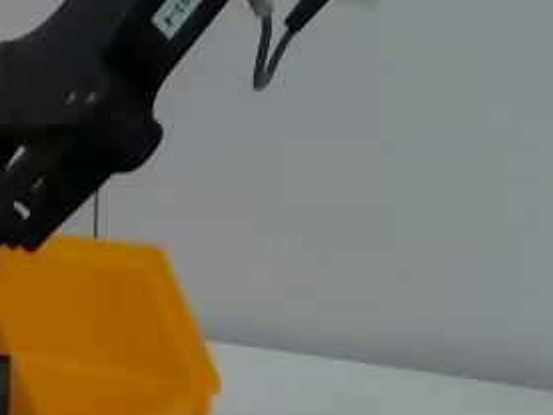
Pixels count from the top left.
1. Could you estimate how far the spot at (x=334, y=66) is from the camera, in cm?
The spot at (x=334, y=66) sits about 86 cm away.
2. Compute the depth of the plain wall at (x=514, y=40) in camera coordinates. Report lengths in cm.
That's 83 cm.
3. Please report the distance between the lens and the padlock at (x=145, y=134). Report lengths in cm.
I can't find the padlock in this picture.
